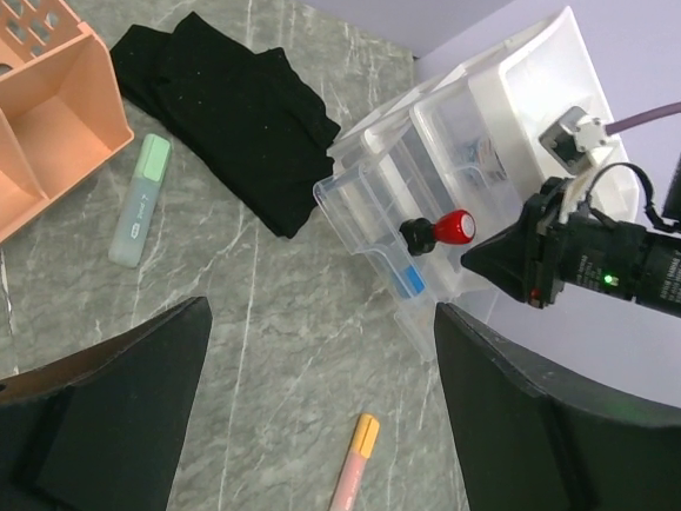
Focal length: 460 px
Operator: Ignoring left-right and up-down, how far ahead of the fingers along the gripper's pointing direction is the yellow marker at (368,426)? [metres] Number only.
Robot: 0.093
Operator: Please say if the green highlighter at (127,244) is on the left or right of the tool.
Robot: left
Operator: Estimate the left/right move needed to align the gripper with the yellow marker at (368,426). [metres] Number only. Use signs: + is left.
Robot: -0.036
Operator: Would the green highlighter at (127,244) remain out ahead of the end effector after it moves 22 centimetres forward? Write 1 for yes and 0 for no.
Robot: 0
